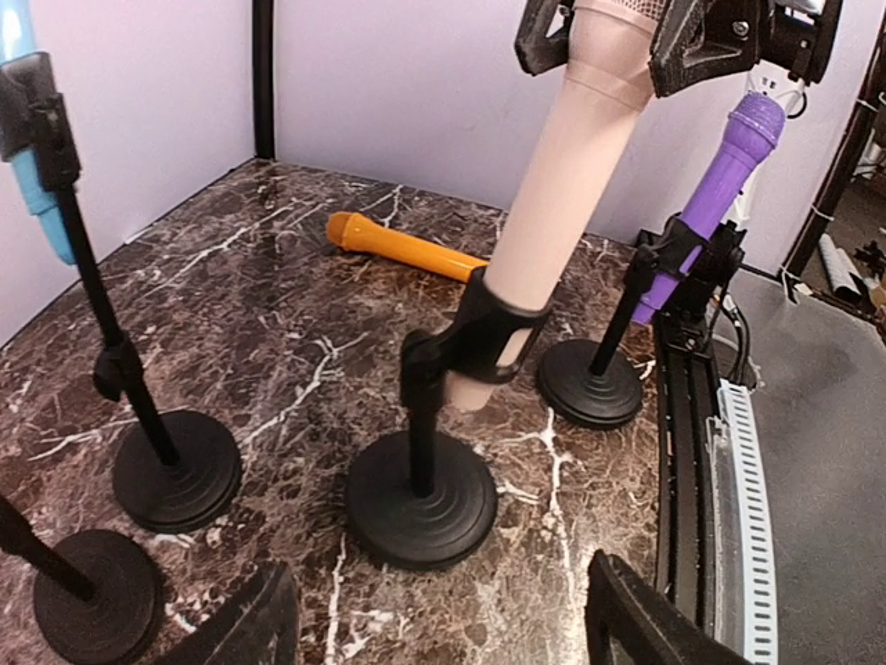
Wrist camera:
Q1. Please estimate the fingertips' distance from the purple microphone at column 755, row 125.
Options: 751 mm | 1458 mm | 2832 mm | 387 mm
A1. 387 mm

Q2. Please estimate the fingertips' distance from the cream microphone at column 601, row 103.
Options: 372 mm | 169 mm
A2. 169 mm

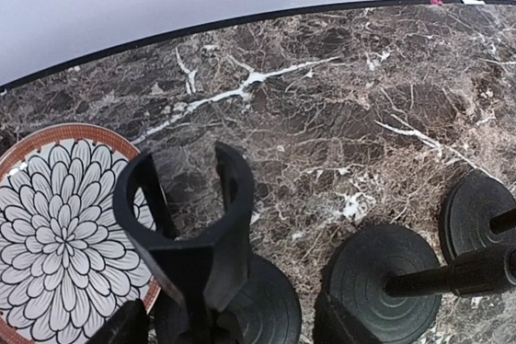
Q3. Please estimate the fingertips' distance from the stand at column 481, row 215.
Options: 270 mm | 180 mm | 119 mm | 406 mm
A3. 270 mm

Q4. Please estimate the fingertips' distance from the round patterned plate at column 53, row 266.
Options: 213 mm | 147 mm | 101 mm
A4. 213 mm

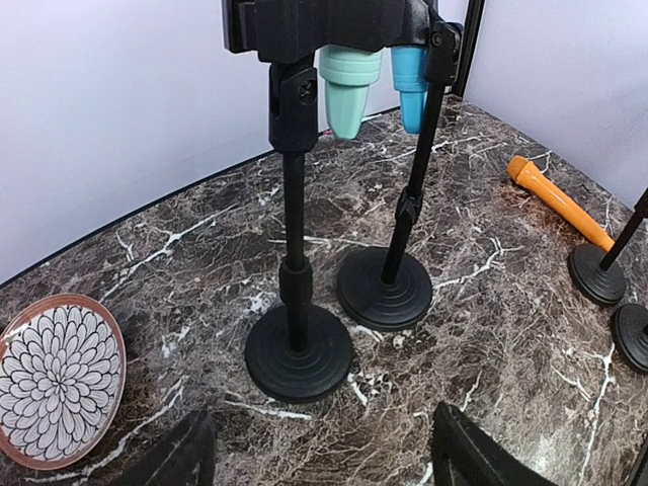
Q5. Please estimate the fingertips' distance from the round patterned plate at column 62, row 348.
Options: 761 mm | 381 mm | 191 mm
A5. 381 mm

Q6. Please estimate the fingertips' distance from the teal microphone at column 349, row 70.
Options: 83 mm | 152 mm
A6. 152 mm

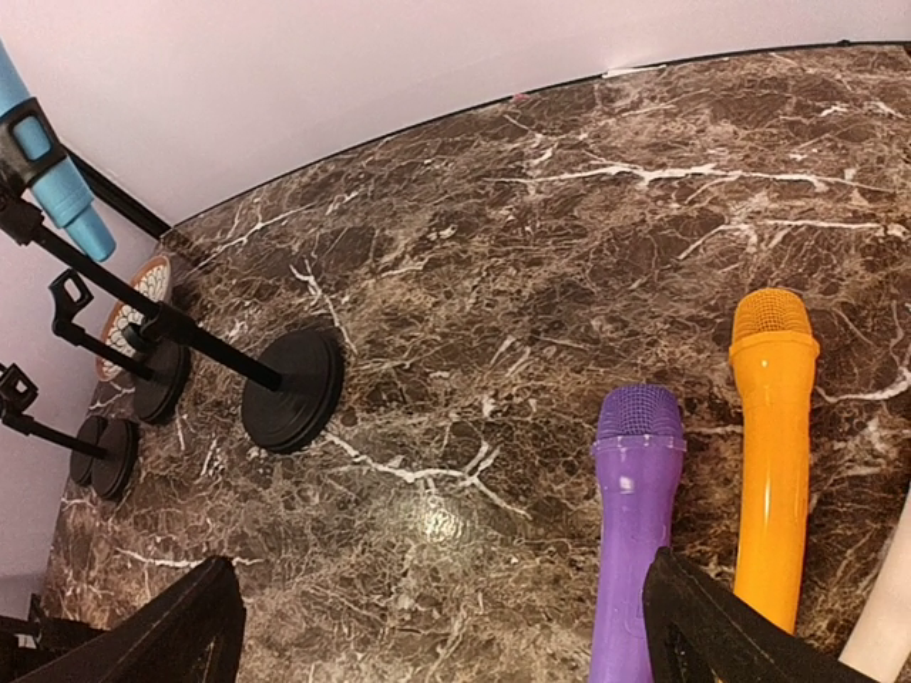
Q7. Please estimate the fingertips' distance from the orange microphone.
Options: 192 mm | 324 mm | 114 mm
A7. 192 mm

